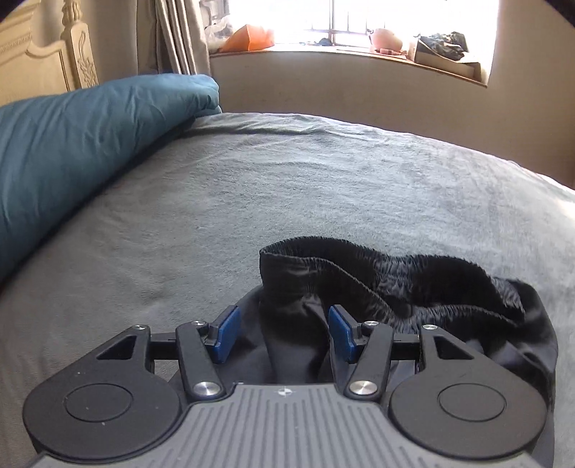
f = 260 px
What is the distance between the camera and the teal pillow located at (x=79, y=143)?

About 34.0 cm

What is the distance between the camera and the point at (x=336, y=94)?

About 110.9 cm

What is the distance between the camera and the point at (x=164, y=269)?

About 29.7 cm

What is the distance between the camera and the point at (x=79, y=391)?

About 4.6 cm

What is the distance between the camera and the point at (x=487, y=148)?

About 98.4 cm

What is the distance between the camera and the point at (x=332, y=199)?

About 37.6 cm

